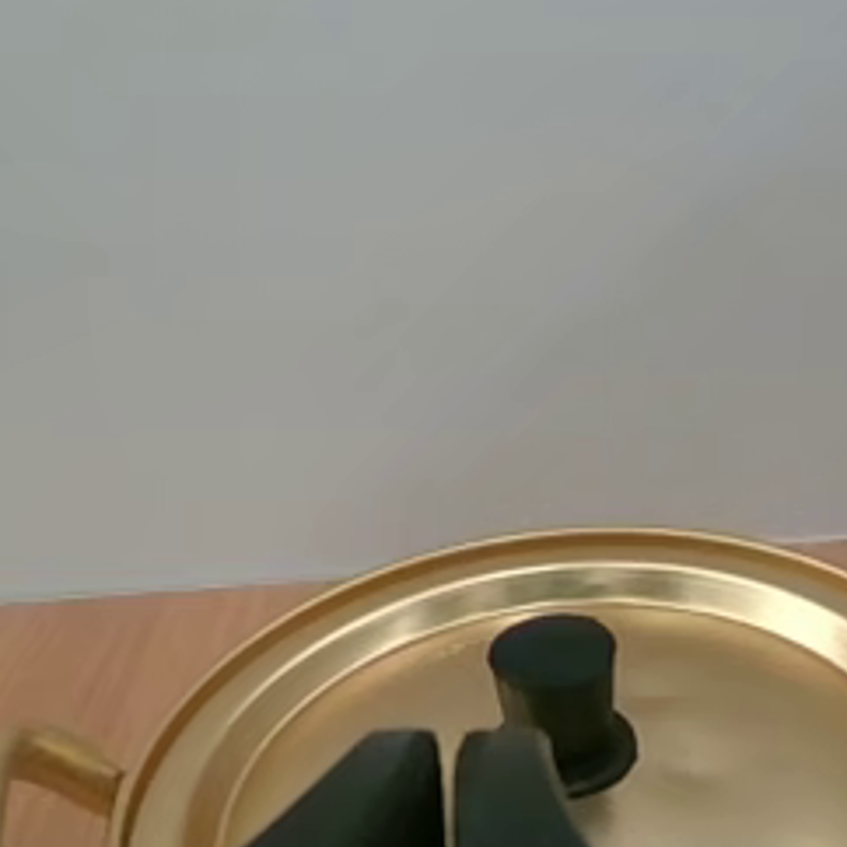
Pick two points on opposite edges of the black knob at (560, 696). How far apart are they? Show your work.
True span ≈ 3.3 cm
Edge pixels: (544, 618), (582, 796)
Span in pixels = √((582 − 544)² + (796 − 618)²) = 182 px
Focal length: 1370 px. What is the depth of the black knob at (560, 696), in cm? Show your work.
Depth = focal length × true span / span in pixels = 1370 × 3.3 / 182 = 24.8 cm
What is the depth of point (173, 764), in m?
0.261
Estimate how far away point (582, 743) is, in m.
0.245
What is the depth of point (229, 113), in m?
0.378
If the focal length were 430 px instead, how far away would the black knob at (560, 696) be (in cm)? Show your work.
Depth = focal length × true span / span in pixels = 430 × 3.3 / 182 = 7.8 cm
